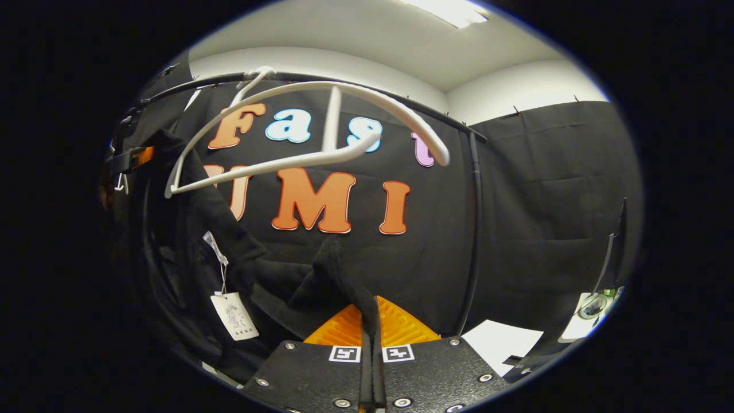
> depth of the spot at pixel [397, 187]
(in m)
Looks like 1.071m.
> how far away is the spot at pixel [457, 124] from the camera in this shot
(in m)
Close to 0.313m.
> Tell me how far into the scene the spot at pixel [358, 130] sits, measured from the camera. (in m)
It's roughly 1.004m from the lens.
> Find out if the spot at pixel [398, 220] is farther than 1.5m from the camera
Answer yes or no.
No
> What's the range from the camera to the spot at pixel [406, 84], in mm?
Its depth is about 1754mm.
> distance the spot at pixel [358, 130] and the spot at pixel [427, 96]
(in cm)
Around 174.2cm.
